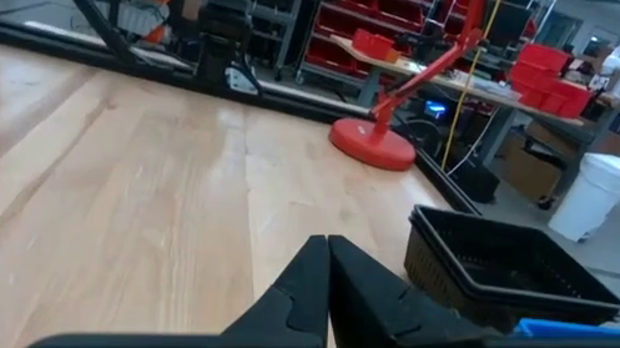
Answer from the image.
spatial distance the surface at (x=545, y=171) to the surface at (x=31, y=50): 3897 mm
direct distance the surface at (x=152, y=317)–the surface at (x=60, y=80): 449 mm
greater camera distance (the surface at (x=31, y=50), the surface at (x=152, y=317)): the surface at (x=31, y=50)
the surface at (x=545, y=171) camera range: 3612 mm
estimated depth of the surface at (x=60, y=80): 551 mm
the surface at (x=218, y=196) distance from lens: 412 mm
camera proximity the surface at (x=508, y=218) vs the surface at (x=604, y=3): the surface at (x=508, y=218)
